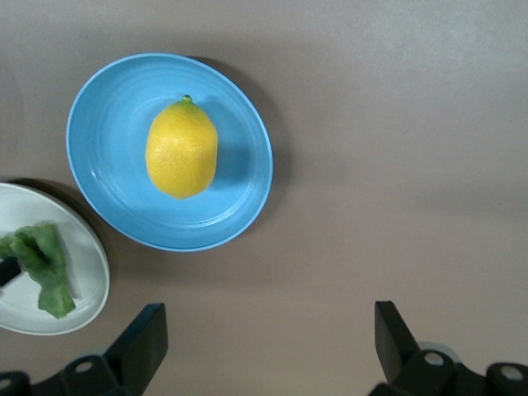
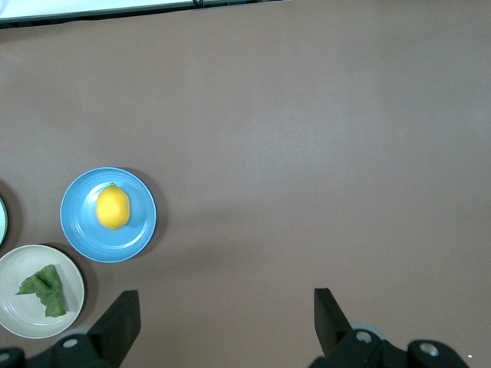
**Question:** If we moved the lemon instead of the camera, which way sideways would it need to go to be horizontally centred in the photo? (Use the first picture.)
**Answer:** right

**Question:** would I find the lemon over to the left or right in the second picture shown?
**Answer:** left

